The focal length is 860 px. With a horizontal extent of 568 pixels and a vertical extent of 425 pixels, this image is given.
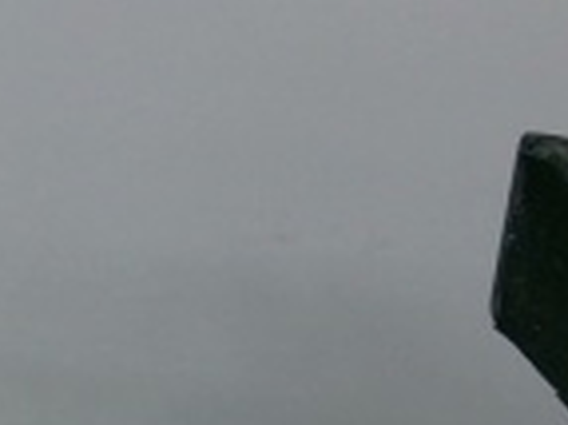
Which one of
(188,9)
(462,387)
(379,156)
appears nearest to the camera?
(462,387)

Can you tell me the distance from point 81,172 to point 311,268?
0.061 metres

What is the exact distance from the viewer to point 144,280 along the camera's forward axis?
18.3 cm

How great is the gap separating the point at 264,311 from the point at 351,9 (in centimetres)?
11.2

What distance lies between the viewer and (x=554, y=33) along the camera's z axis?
0.812 ft

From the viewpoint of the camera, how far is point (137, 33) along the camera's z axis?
0.246 metres

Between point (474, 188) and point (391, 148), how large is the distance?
21 millimetres

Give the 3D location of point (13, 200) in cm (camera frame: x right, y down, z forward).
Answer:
(-6.4, -0.3, 19.8)

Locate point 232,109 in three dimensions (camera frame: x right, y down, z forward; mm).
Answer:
(-14, -27, 223)

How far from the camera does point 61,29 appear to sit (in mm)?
247

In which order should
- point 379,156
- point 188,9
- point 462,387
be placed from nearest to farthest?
point 462,387
point 379,156
point 188,9

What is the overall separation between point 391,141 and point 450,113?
0.72 inches

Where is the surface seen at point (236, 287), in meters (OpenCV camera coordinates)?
(-0.011, 0.016, 0.182)

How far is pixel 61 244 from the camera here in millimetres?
189

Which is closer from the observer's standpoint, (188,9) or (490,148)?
(490,148)

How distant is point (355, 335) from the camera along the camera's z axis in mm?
176

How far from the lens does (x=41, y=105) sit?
223 mm

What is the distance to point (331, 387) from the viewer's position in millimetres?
167

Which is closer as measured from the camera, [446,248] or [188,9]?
[446,248]

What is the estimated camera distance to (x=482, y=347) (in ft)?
0.575

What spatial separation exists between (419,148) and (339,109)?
0.075ft

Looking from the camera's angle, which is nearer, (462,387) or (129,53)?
(462,387)

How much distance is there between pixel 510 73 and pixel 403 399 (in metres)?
0.104
